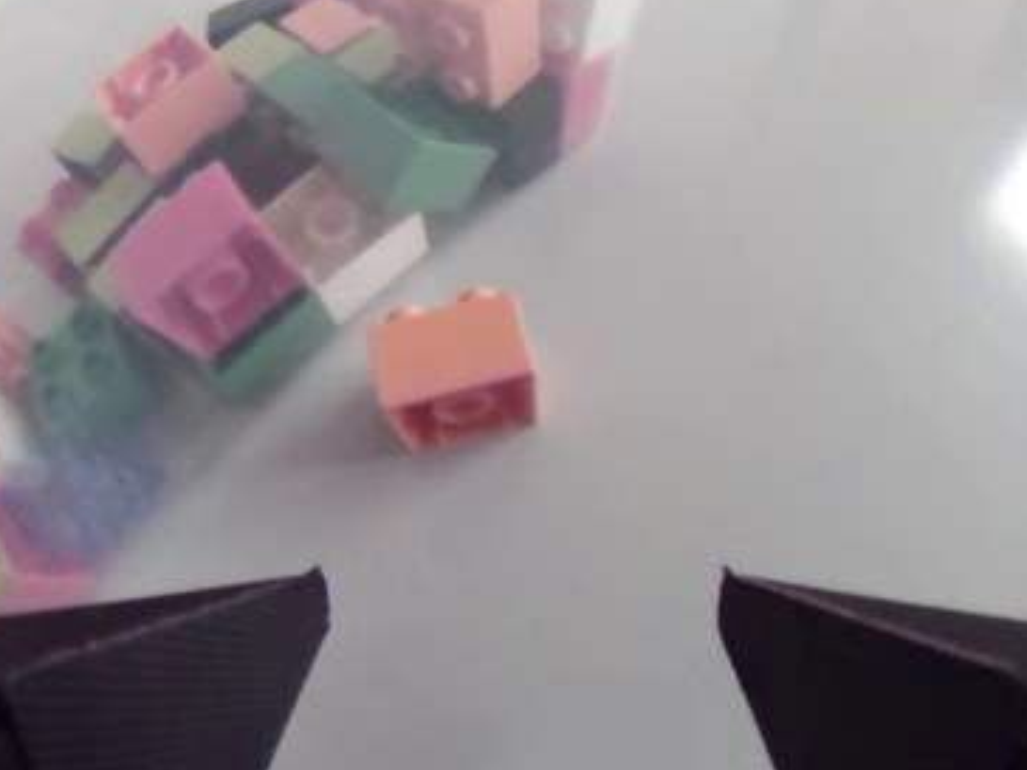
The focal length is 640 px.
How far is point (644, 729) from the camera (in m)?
0.13
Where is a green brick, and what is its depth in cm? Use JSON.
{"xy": [260, 359], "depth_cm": 14.8}
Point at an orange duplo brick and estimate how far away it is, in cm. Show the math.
Position in the image: (450, 353)
Edges: (379, 386), (530, 350)
Span in the image = sqrt((530 - 379)^2 + (386 - 350)^2) = 155 px
Actual span ≈ 3.1 cm
Distance = focal length * actual span / span in the image = 640 * 3.1 / 155 = 12.8 cm
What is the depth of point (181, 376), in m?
0.16
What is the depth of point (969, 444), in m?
0.15
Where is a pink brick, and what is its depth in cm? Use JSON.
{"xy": [204, 269], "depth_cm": 11.6}
